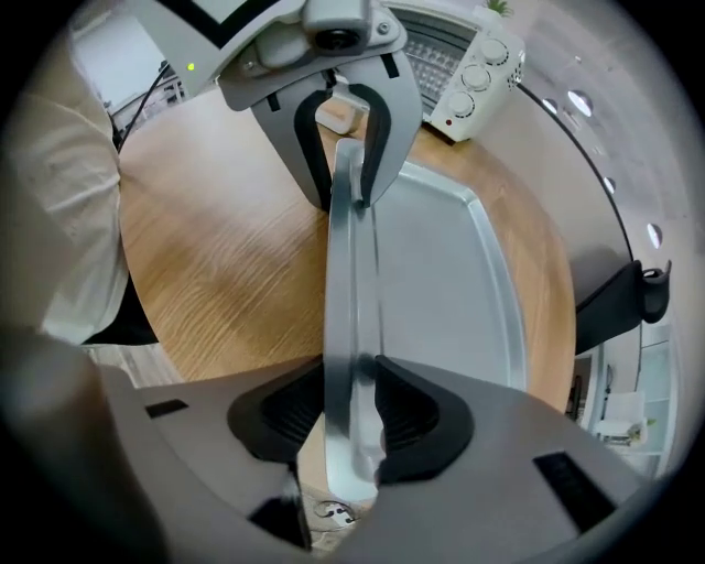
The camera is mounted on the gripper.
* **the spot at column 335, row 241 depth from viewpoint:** 11.0 centimetres
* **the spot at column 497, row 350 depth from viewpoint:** 13.5 centimetres
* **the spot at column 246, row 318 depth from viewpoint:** 9.8 centimetres
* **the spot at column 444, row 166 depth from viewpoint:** 22.9 centimetres
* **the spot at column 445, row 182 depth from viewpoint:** 19.0 centimetres
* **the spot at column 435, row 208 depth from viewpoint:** 17.8 centimetres
